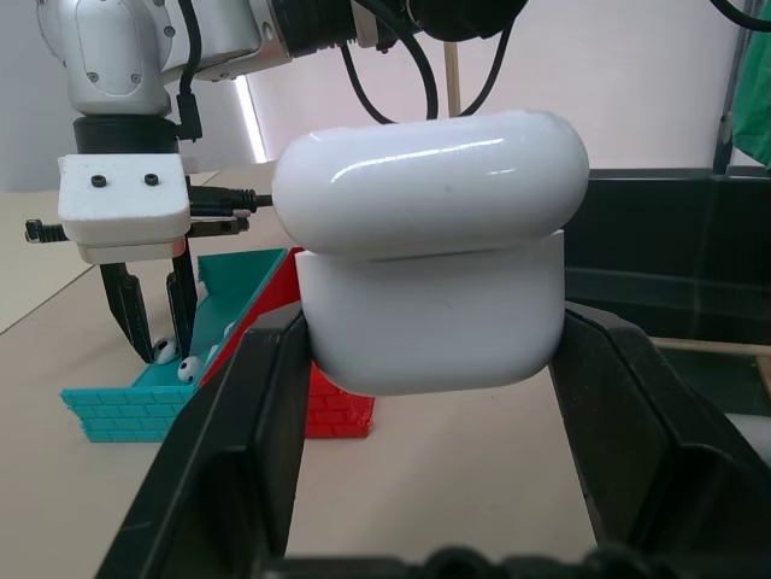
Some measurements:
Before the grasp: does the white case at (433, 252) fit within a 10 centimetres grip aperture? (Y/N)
Y
